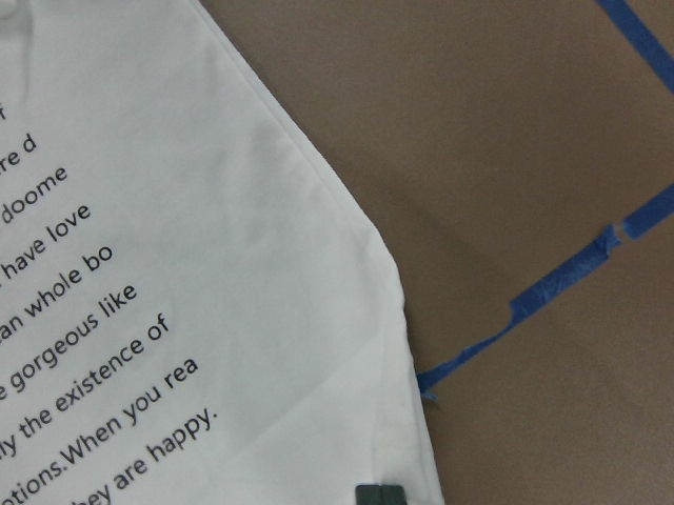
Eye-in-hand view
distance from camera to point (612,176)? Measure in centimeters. 21.3 centimeters
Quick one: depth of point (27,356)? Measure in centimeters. 22.9 centimeters
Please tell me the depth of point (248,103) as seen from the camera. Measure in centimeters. 22.9 centimeters
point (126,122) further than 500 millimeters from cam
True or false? false
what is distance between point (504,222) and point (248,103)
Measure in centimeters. 13.0 centimeters
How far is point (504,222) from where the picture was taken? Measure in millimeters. 216 millimeters
